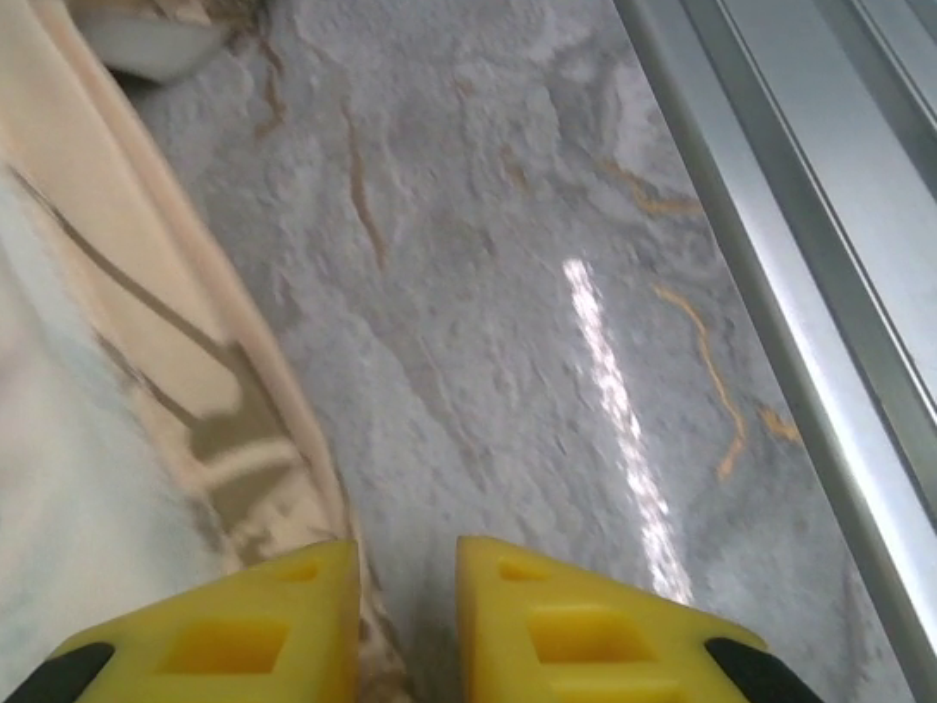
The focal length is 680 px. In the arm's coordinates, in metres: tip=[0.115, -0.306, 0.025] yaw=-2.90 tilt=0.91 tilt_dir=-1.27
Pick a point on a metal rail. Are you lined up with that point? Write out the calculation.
Metal rail: pixel (798, 221)
Where the gripper would land if it went straight down: (410, 585)
Offset right in the picture: about 0.075 m
Offset up in the picture: about 0.065 m
Picture right, in the arm's axes = (cos(yaw), sin(yaw)) = (cos(-2.90), sin(-2.90)) = (-0.971, -0.239)
Picture up, in the arm's axes = (-sin(yaw), cos(yaw)) = (0.239, -0.971)
Move = offset right * picture right + offset up * picture up = 0.075 * (-0.971, -0.239) + 0.065 * (0.239, -0.971) = (-0.057, -0.081) m
Target = tip + move = (0.115, -0.306) + (-0.057, -0.081) = (0.058, -0.387) m
Distance to move = sqrt((-0.057)^2 + (-0.081)^2) = 0.099 m
Lined up (within 0.02 m)? 0.099 >= 0.02, so no
